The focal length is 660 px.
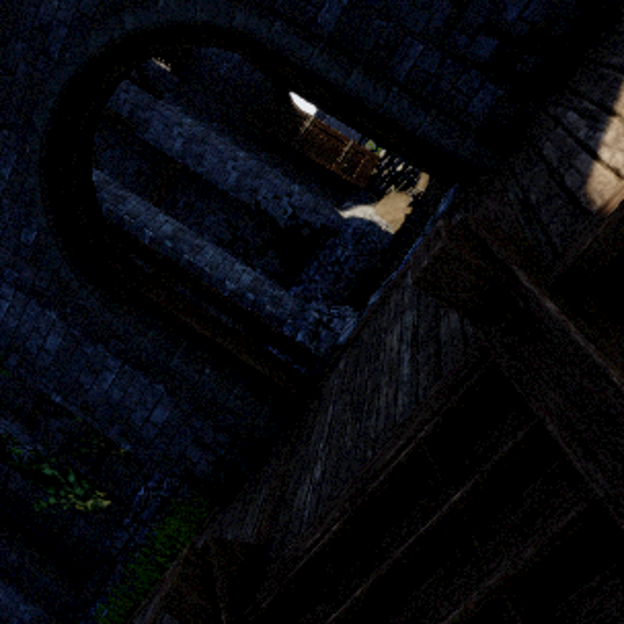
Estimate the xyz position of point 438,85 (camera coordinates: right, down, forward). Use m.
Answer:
(1.03, -1.92, 5.60)

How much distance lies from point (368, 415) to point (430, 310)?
0.88m

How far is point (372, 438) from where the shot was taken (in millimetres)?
4568

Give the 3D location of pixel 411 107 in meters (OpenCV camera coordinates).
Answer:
(0.79, -1.69, 5.45)

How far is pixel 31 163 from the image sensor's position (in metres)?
6.14

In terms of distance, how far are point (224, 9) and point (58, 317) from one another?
12.8 ft

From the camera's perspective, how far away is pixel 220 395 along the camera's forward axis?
274 inches

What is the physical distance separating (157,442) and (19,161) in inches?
140

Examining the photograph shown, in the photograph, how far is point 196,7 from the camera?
5307mm

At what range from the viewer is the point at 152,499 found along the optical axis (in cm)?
1174

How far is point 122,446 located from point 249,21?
8308 millimetres

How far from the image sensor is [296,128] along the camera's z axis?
16620mm

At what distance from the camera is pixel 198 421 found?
7416 millimetres

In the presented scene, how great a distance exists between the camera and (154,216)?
10.2 m

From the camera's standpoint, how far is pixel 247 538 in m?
6.05

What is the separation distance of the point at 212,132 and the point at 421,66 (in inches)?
403

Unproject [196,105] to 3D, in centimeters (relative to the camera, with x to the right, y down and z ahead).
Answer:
(-312, -557, 1691)

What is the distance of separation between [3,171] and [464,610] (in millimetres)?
5825
